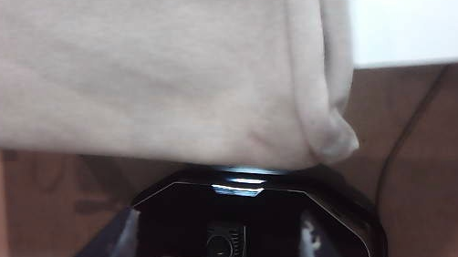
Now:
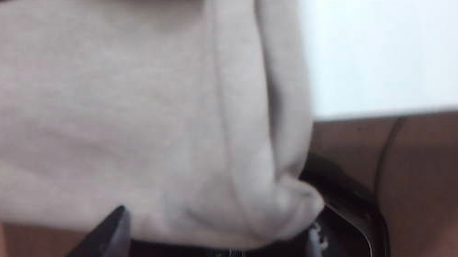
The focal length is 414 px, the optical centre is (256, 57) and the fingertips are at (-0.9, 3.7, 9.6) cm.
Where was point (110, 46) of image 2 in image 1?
[188, 4]
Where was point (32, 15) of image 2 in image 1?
out of view
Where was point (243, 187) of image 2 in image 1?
[305, 105]
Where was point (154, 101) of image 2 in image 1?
[224, 48]
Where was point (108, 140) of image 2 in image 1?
[180, 80]
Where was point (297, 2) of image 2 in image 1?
out of view
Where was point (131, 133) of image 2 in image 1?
[201, 74]
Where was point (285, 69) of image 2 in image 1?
[334, 24]
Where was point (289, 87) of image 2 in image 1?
[337, 38]
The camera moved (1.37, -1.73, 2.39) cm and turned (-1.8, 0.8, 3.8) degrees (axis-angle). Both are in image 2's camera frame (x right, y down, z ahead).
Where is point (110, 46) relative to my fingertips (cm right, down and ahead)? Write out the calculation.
Same point in image 1: (188, 4)
Lens distortion: small
Corrected for the turn = (188, 4) rotated by (1.8, -0.8, -3.8) degrees = (178, -5)
Shift in x = 178 - 110 = 68 px
Pixels from centre = 178 - 256 = -78 px
Depth = (focal length * move right - pixels from centre * move ahead) / shift = (414 * 1.37 - (-78) * 2.39) / 68 = (567.18 - (-186.42)) / 68 = 753.6 / 68 = 11.1 cm
Right of the camera = (x - centre x) * depth / focal length = (110 - 256) * 11.1 / 414 = -3.9 cm
Down from the camera = (y - centre y) * depth / focal length = (46 - 57) * 11.1 / 414 = -0.3 cm
From the fingertips = (right, down, depth) - fingertips = (-3.9, -0.3, 11.1) - (-0.9, 3.7, 9.6) = (-3.0, -4.0, 1.5) cm
Between the fingers? no
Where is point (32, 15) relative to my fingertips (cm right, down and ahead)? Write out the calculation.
Same point in image 1: out of view, so can't triangulate
Estimated depth: about 12.1 cm
Right of the camera = (x - centre x) * depth / focal length = (32 - 256) * 12.1 / 414 = -6.5 cm
Down from the camera = (y - centre y) * depth / focal length = (15 - 57) * 12.1 / 414 = -1.2 cm
From the fingertips = (right, down, depth) - fingertips = (-6.5, -1.2, 12.1) - (-0.9, 3.7, 9.6) = (-5.6, -4.9, 2.5) cm
Between the fingers? no
